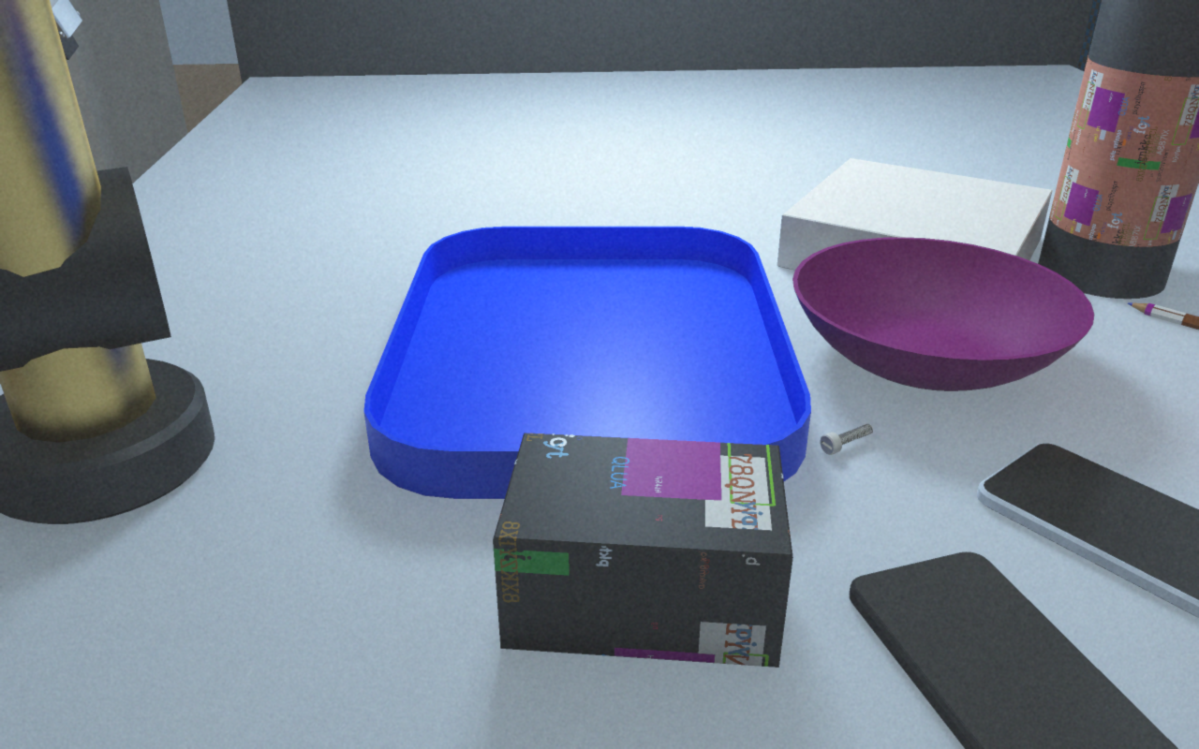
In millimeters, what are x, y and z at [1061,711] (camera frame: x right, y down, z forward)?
(172, 125, 360)

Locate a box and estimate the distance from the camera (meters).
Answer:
(644, 550), 0.364 meters

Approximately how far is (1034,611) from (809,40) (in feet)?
3.496

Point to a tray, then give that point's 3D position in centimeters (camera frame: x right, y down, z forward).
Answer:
(580, 351), at (-1.2, -1.5, 61.5)

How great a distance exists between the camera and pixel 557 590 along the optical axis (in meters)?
0.378

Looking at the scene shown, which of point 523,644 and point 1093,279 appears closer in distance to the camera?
point 523,644

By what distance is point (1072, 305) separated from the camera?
0.588m

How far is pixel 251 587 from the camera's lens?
16.94 inches

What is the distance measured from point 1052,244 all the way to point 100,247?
0.623 m

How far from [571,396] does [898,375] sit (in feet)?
0.616

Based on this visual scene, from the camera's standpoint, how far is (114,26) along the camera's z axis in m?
1.688

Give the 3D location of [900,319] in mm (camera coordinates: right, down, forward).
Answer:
(203, -37, 649)

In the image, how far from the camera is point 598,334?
635 mm

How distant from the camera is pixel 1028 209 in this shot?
72.6 centimetres

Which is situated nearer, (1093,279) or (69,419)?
(69,419)

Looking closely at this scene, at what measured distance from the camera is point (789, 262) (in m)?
0.732

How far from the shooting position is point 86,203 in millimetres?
423

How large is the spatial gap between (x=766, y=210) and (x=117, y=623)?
0.613 meters

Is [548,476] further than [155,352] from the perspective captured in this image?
No
